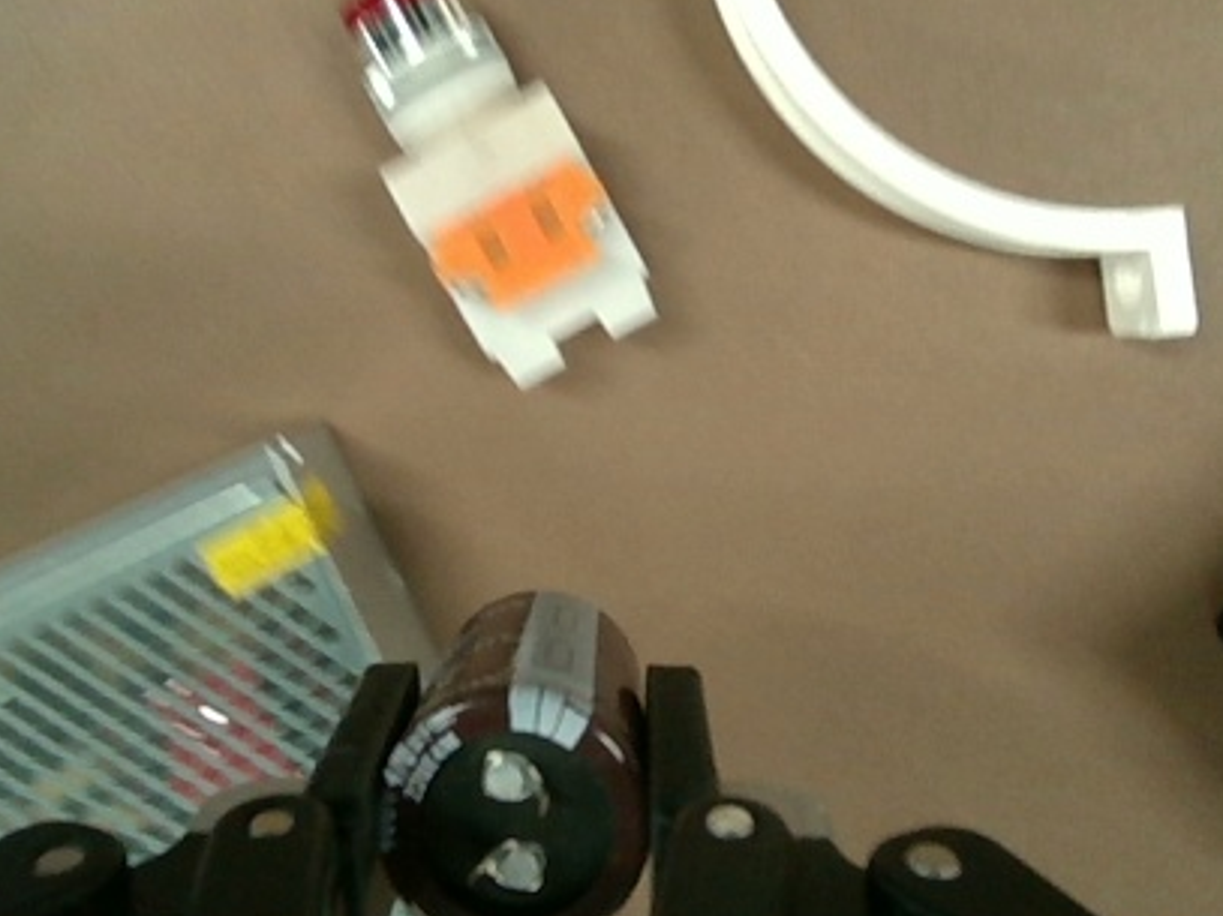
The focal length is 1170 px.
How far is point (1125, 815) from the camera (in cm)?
26.2
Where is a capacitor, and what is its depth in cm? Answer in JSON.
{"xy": [515, 776], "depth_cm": 12.3}
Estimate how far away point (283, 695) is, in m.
0.219
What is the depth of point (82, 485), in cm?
25.5
